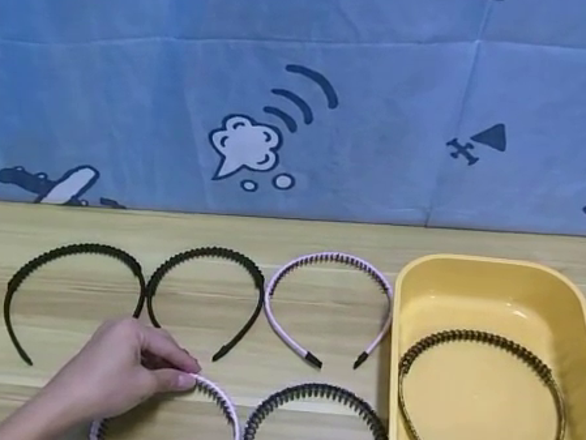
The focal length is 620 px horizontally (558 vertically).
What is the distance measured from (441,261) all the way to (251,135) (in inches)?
8.84

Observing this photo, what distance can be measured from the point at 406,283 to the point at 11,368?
0.38 metres

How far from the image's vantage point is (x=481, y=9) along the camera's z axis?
50.7cm

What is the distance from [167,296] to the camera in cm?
62.8

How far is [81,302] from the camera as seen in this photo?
0.62m

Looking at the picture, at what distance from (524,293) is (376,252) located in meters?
0.15

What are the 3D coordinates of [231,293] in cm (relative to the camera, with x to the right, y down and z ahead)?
(-6.2, 8.3, 62.6)

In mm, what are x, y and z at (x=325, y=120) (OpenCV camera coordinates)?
(30, -104, 596)

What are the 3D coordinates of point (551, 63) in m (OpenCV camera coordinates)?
(0.215, -0.144, 0.537)

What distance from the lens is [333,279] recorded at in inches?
25.05

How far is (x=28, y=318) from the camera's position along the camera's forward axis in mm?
608

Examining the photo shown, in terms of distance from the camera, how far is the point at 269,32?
0.54 m

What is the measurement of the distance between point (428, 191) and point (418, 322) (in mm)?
153

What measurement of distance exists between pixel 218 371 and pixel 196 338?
0.149 feet

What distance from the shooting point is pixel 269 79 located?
56.7 cm

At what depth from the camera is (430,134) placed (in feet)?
1.97

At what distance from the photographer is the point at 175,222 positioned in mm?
699
